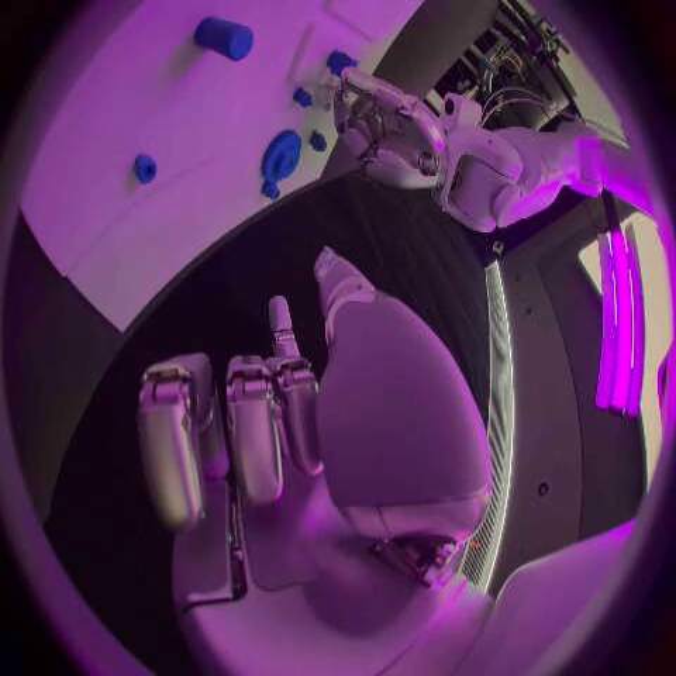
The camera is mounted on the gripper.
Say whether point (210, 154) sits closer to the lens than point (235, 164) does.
Yes
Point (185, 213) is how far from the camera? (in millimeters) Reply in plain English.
133 mm, roughly.
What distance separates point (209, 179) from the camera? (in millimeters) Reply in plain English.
I'd estimate 132 mm.
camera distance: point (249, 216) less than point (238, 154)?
No
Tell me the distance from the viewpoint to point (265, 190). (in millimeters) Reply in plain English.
Roughly 218 mm.
